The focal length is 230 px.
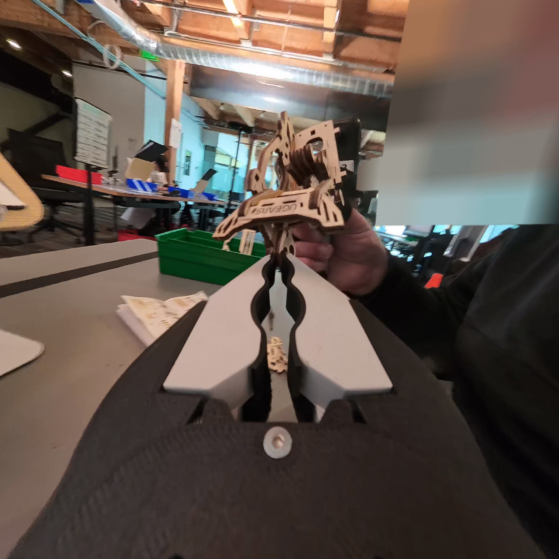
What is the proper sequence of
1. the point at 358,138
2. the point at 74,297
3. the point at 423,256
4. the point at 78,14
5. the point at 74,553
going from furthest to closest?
1. the point at 78,14
2. the point at 423,256
3. the point at 74,297
4. the point at 358,138
5. the point at 74,553

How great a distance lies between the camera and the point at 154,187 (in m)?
2.931

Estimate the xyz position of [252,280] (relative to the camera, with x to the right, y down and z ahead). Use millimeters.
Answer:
(-12, 0, 107)

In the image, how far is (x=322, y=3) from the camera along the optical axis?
9.862 feet

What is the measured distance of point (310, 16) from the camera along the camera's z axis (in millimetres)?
3234

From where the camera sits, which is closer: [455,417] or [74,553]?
[74,553]

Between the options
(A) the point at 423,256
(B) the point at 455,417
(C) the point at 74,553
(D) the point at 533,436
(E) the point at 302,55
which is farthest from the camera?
(E) the point at 302,55

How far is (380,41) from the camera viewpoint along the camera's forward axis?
3245 millimetres

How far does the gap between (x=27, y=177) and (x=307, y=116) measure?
12.611 feet

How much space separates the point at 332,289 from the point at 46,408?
319 millimetres

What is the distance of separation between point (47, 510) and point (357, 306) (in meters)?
0.094

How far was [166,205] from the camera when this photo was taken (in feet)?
9.172

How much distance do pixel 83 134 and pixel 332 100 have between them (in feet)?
12.459

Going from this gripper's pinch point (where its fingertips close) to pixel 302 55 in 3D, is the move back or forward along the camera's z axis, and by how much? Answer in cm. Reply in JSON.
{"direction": "forward", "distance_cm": 322.7}

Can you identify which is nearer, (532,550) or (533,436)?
(532,550)

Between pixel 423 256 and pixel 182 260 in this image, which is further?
pixel 423 256

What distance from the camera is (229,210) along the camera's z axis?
4.228 m

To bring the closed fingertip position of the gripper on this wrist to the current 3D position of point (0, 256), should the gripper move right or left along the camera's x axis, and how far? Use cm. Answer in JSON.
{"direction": "left", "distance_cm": 236.1}

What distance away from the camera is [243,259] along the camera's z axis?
0.611 metres

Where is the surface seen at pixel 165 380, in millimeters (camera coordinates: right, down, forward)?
(-32, 28, 65)

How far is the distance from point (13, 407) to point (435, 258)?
2445 millimetres

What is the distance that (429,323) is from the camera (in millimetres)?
308

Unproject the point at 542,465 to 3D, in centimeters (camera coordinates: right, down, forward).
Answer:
(18.9, 13.4, 16.9)

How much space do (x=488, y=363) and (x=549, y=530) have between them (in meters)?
0.115

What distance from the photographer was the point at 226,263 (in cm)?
61.7

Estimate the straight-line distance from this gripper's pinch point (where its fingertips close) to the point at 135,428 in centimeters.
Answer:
11.4

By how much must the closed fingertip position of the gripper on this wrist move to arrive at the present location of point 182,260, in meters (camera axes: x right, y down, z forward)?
(-0.254, -0.034, 0.463)
